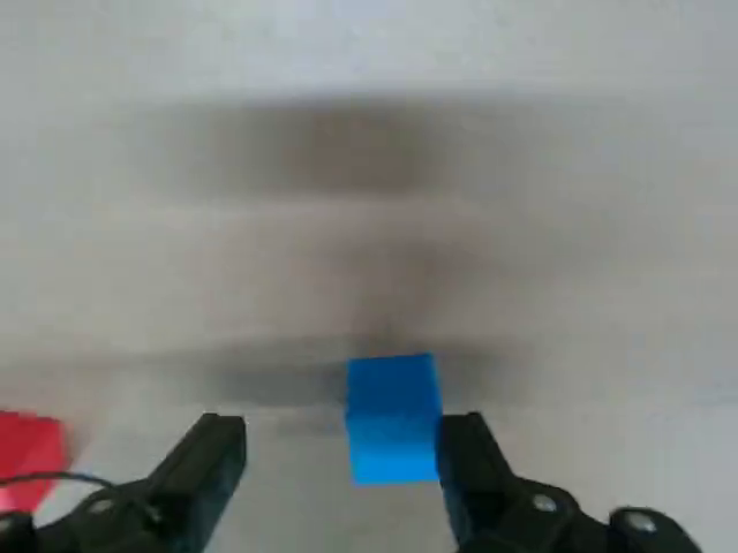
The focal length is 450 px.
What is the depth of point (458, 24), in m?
0.139
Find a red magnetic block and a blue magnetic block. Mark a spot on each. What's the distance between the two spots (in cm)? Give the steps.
Red magnetic block: pixel (31, 438), depth ~ 18.9 cm
Blue magnetic block: pixel (393, 409), depth ~ 15.8 cm
Offset in the image plane ~ 15.5 cm
Depth offset = 18.9 - 15.8 = 3.1 cm
Distance = sqrt(offset in the image plane**2 + depth offset**2) = sqrt(15.5**2 + 3.1**2) = 15.8 cm
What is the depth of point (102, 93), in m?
0.146
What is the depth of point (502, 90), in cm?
14.6
